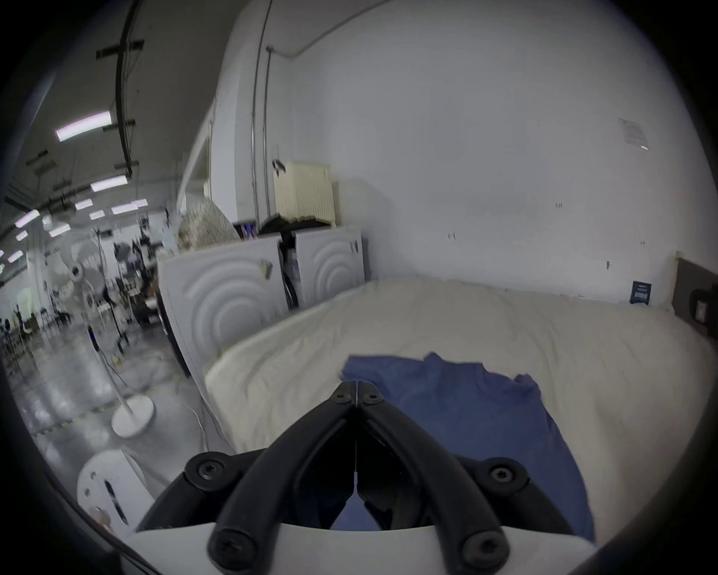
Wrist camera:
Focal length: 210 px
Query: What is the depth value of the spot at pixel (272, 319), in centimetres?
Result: 94.8 cm
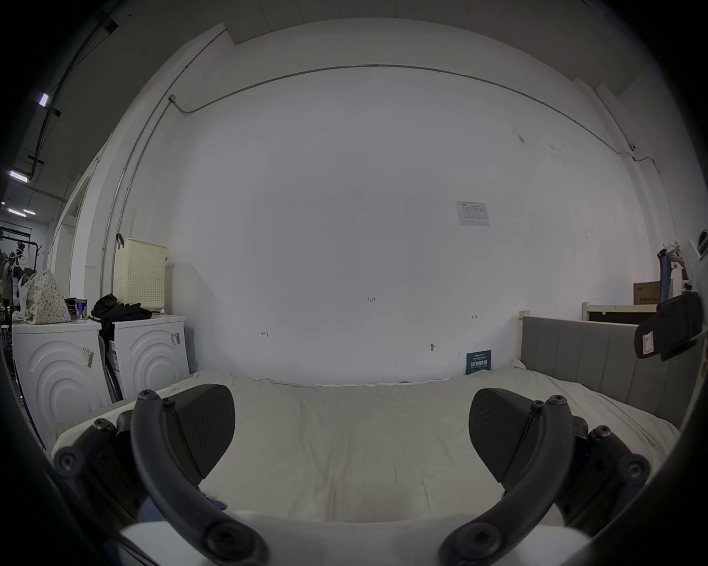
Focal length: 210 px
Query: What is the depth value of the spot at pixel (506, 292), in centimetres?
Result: 109.0 cm
